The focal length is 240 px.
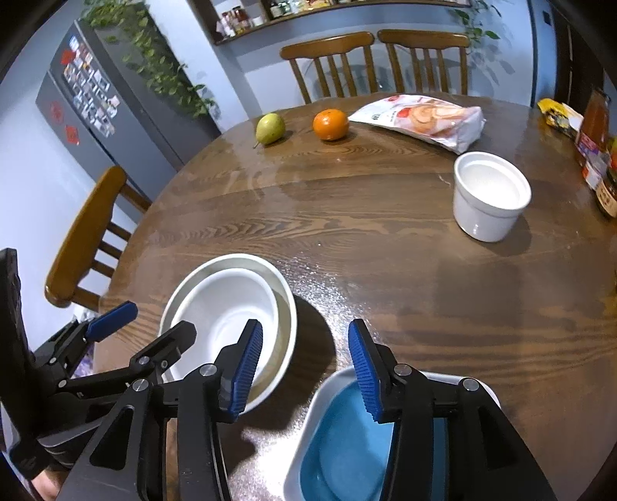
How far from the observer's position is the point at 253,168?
394mm

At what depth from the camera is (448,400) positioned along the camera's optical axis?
0.06 m

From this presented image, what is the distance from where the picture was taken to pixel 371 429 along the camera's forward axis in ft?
0.46

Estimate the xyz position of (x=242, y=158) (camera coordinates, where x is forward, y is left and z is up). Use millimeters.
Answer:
(432, 127, 210)

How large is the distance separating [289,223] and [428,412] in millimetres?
261

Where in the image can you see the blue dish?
[347,443]

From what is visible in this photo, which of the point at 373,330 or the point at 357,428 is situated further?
the point at 373,330

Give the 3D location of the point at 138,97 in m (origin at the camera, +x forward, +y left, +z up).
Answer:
(0.708, 0.803, 0.798)

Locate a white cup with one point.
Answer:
[490,197]

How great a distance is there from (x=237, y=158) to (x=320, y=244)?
307mm

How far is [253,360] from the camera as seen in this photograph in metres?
0.10

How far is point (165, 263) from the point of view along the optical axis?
33.6 cm

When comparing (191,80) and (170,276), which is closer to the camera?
(170,276)

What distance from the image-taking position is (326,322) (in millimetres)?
211

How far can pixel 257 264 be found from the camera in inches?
7.85

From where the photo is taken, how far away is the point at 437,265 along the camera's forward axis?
0.20 meters

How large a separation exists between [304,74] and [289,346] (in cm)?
136.3

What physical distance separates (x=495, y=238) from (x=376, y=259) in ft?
0.43

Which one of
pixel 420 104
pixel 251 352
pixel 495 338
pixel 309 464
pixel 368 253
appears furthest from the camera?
pixel 420 104
